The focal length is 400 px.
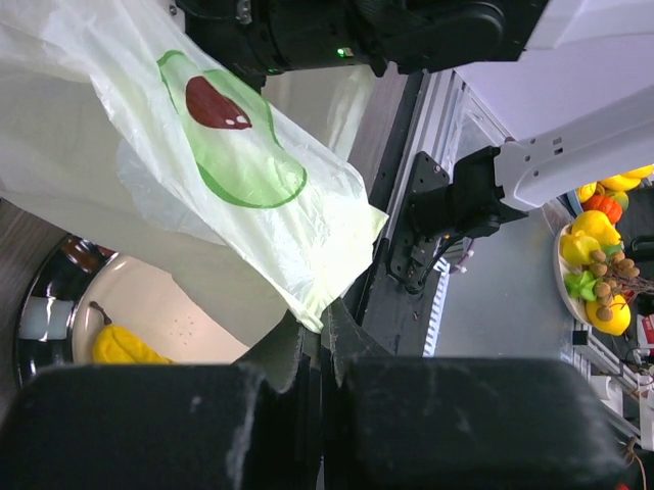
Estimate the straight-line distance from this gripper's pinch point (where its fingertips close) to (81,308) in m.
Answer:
0.22

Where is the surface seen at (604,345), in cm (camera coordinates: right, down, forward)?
(54.6, 19.4, 78.4)

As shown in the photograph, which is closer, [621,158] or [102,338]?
[102,338]

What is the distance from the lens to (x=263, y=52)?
0.772 feet

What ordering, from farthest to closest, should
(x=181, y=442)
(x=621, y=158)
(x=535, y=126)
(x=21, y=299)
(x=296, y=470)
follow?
1. (x=535, y=126)
2. (x=621, y=158)
3. (x=21, y=299)
4. (x=296, y=470)
5. (x=181, y=442)

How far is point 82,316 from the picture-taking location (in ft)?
0.92

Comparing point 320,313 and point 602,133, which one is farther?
point 602,133

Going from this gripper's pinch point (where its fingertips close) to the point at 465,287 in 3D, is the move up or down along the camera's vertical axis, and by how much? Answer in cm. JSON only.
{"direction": "down", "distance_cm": 4.1}

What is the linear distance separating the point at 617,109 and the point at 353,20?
25.8 cm

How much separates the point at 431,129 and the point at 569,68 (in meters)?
0.24

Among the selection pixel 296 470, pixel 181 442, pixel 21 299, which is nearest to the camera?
pixel 181 442

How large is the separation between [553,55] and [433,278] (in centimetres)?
40.6

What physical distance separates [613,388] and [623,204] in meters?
0.39

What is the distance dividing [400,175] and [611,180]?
0.56 metres

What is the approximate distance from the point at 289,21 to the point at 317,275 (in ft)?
0.53

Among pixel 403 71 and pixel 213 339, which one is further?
pixel 213 339

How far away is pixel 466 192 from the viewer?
445 millimetres

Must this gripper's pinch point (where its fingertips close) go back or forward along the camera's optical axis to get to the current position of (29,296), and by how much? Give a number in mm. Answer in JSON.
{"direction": "forward", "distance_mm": 105}

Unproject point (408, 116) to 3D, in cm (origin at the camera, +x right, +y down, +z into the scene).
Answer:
(12.0, -19.4, 59.6)

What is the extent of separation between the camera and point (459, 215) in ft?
1.50

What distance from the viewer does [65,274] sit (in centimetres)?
27.3

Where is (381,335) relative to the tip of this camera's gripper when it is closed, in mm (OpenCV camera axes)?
(66, 85, 320)

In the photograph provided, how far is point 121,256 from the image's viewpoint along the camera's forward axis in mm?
306

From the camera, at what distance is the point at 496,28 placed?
0.18 meters

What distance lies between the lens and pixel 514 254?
691 mm

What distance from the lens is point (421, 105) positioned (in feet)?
2.01

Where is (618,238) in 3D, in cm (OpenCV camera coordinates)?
(55.5, -1.7, 75.7)
